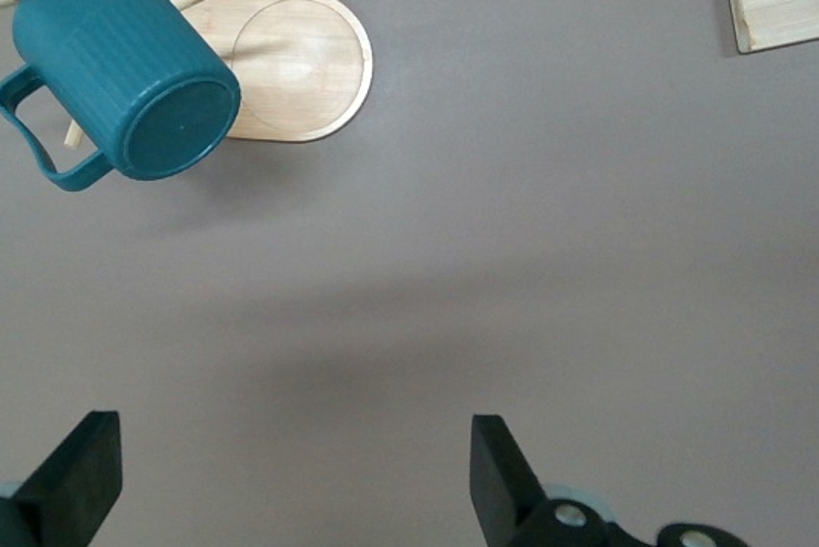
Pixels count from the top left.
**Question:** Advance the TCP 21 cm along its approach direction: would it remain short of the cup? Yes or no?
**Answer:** No.

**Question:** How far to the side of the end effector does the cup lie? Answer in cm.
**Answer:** Left: 10.2 cm.

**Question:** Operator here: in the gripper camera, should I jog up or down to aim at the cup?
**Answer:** Up.

